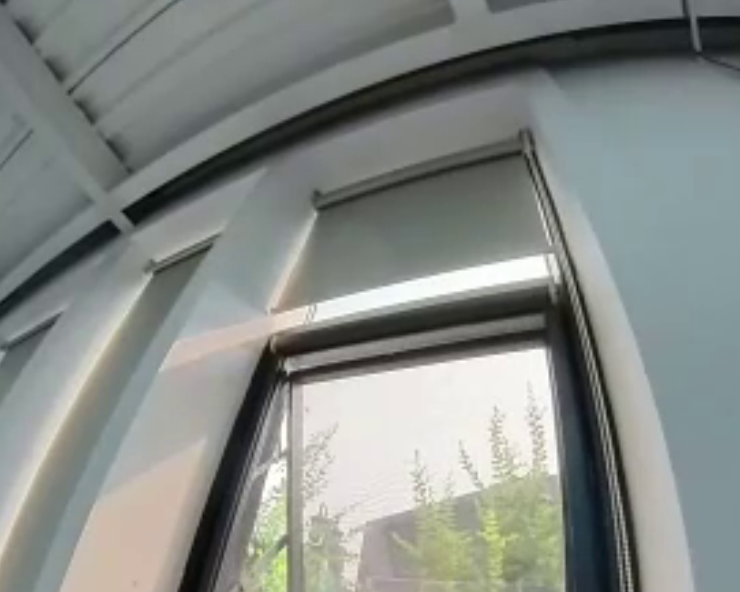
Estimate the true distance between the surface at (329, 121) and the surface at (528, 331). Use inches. Roughly 47.5 inches
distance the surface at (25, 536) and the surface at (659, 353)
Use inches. Roughly 61.7 inches
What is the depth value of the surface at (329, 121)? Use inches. Roughly 65.5 inches
